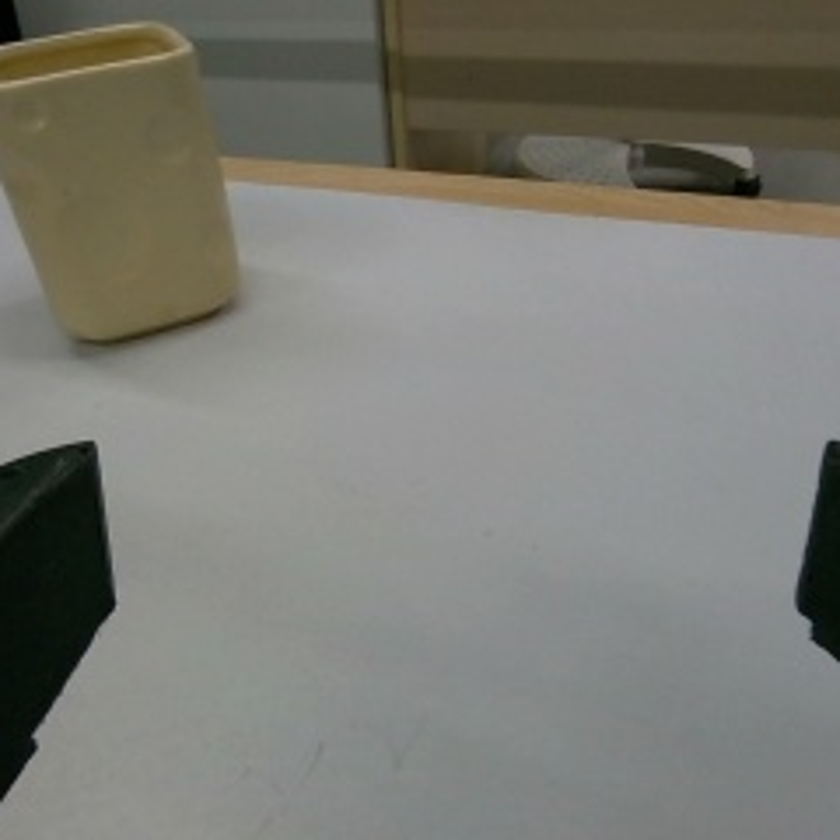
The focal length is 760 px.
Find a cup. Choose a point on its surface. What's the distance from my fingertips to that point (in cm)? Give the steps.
Where the fingertips would meet: at (447, 464), depth ≈ 11.2 cm
Cup: at (85, 96), depth ≈ 26.5 cm
Forward = object depth − fingertip depth = 26.5 − 11.2 = 15.3 cm
Right of the fingertips ≈ -11.4 cm
Down from the fingertips ≈ -12.0 cm
Straight-line distance = √(forward² + right² + down²) = √(15.3² + (-11.4)² + (-12.0)²) = 22.5 cm
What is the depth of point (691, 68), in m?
1.246
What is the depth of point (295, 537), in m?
0.228
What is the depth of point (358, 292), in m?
0.348
